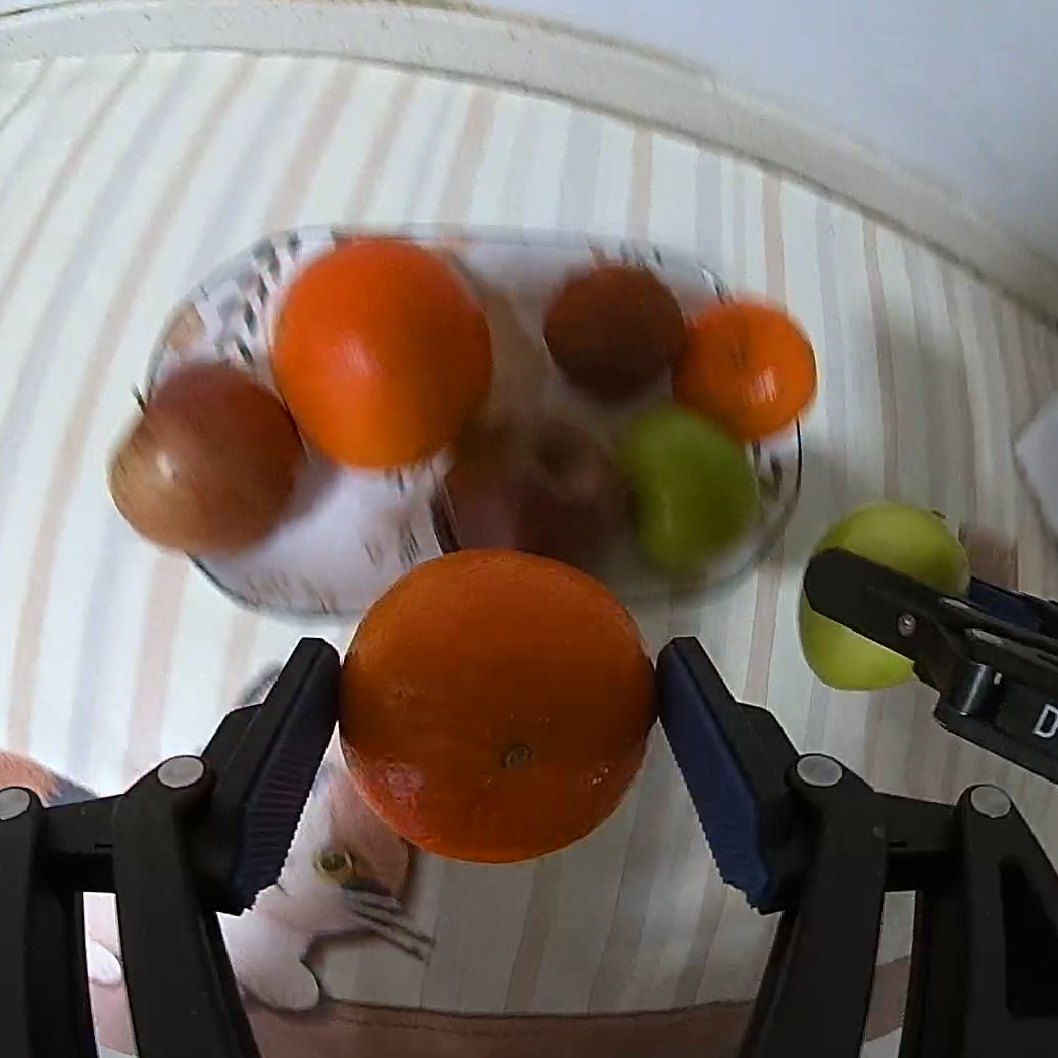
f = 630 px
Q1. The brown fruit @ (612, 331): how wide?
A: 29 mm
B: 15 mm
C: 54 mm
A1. C

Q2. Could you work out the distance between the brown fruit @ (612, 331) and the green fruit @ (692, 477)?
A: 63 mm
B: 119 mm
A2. A

